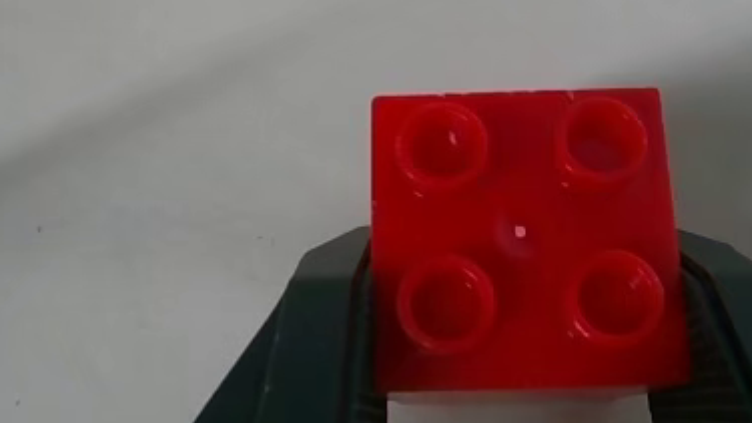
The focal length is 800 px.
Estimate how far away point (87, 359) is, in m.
0.107
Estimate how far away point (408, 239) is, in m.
0.079
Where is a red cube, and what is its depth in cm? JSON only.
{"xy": [524, 245], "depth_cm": 7.8}
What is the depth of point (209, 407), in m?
0.065
